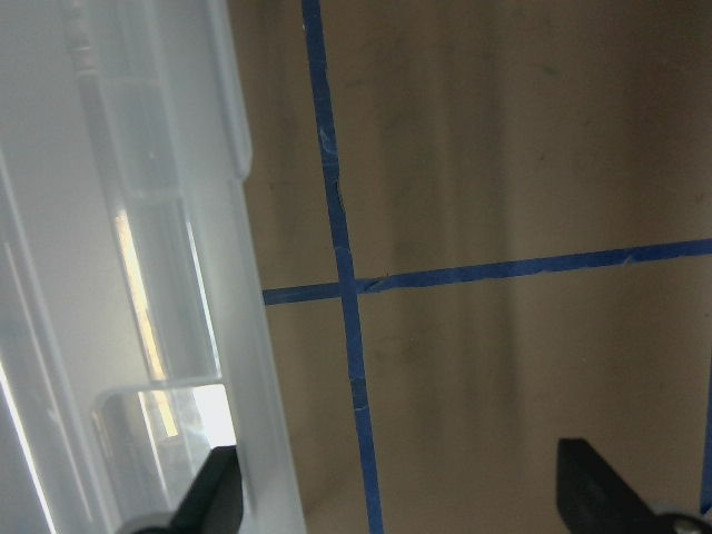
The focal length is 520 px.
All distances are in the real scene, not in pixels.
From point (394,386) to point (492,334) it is 72 mm.
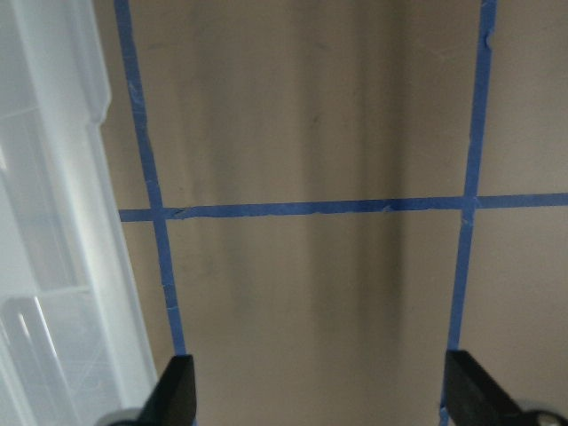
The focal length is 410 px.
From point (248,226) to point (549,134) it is 228 mm.
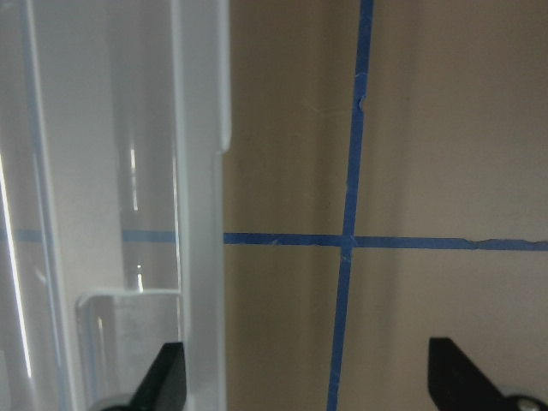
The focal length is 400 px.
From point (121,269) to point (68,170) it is 91 mm.
